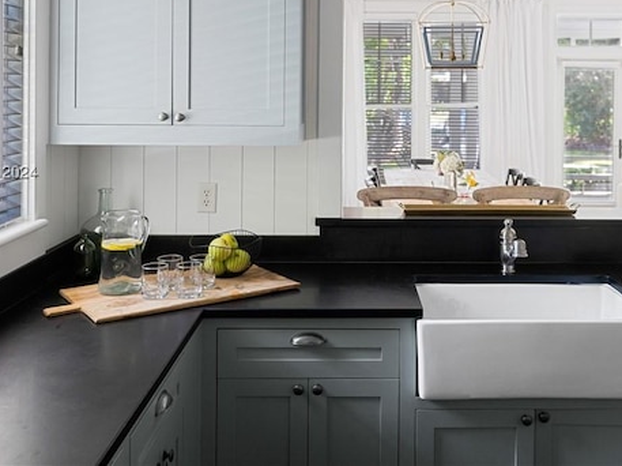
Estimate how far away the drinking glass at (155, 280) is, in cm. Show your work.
Opposite edges: (155, 261), (155, 299)
Real size ≈ 10.4 cm
Size in pixels = 299 - 261 = 38 px
Focal length ≈ 800 px
Depth = focal length * real size / size in pixels = 800 * 10.4 / 38 = 218.9 cm
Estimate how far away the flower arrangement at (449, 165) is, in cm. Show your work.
Opposite edges: (435, 164), (463, 164)
Real size ≈ 19.2 cm
Size in pixels = 463 - 435 = 28 px
Depth = focal length * real size / size in pixels = 800 * 19.2 / 28 = 548.6 cm
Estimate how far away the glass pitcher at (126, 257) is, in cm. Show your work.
Opposite edges: (127, 209), (122, 295)
Real size ≈ 24.2 cm
Size in pixels = sqrt((127 - 122)^2 + (295 - 209)^2) = 86 px
Depth = focal length * real size / size in pixels = 800 * 24.2 / 86 = 225.1 cm
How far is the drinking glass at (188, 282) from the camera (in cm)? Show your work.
Opposite edges: (189, 260), (189, 298)
Real size ≈ 10.8 cm
Size in pixels = 298 - 260 = 38 px
Depth = focal length * real size / size in pixels = 800 * 10.8 / 38 = 227.4 cm
